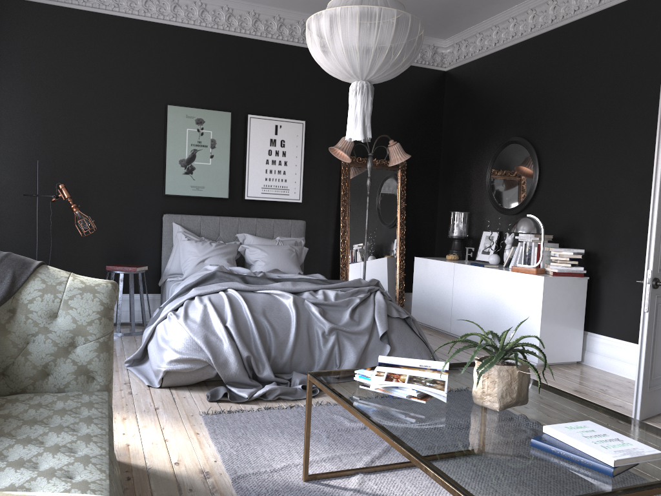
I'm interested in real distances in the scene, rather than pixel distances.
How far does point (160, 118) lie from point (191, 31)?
111 centimetres

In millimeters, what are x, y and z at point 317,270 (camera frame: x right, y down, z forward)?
(-170, 146, 7708)

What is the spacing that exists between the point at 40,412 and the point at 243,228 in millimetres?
4786

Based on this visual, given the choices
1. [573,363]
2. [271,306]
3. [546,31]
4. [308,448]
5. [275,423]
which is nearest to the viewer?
[308,448]

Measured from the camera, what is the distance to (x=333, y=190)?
770 centimetres

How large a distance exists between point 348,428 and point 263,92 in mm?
4911

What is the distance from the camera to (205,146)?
696 centimetres

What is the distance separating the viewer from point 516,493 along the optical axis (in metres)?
1.64

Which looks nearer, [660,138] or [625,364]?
[660,138]

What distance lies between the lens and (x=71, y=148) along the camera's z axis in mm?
6458

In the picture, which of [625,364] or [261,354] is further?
[625,364]

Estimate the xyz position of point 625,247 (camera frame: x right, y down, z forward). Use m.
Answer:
(2.77, -0.12, 5.37)

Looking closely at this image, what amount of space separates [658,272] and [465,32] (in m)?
4.76

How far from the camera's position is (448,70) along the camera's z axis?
8130 mm

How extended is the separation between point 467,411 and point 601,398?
110 inches

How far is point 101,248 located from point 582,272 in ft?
17.2

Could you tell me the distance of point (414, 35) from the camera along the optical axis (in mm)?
3551

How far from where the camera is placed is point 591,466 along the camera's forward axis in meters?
1.83

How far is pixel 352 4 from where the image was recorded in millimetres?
3478

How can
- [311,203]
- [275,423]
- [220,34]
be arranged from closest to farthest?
1. [275,423]
2. [220,34]
3. [311,203]

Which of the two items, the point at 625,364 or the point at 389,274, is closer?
the point at 625,364

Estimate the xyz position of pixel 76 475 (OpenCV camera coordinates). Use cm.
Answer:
(-85, 72, 192)

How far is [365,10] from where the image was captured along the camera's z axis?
3384 mm
